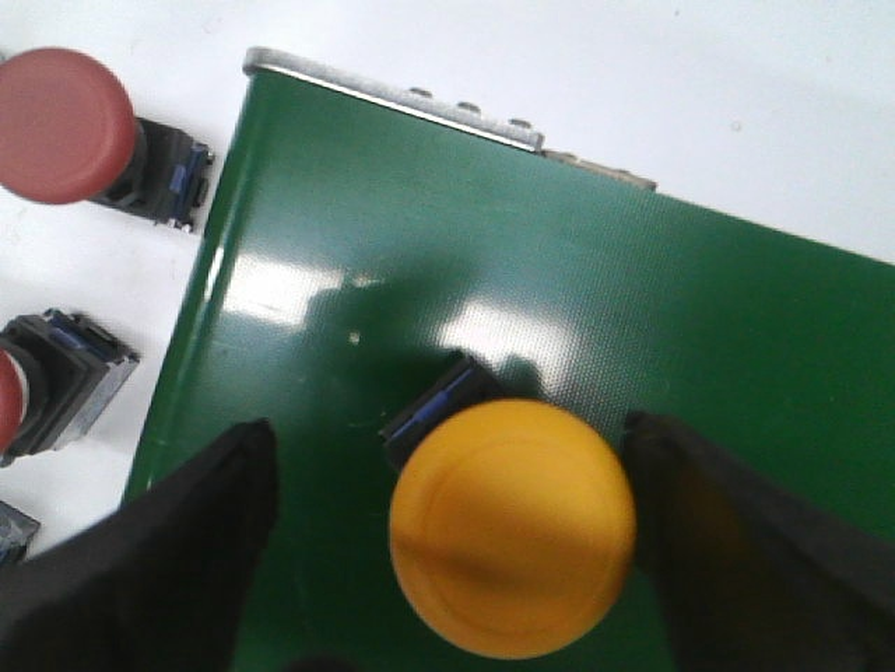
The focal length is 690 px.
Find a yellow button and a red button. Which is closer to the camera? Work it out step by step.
Yellow button: at (513, 527), depth ≈ 10.7 cm
Red button: at (63, 111), depth ≈ 16.8 cm
Comparison: 10.7 < 16.8
Closer: yellow button
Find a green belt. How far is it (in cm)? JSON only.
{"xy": [421, 226], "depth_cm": 18.0}
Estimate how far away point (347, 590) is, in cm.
17.7
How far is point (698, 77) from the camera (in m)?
0.26
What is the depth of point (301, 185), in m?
0.18
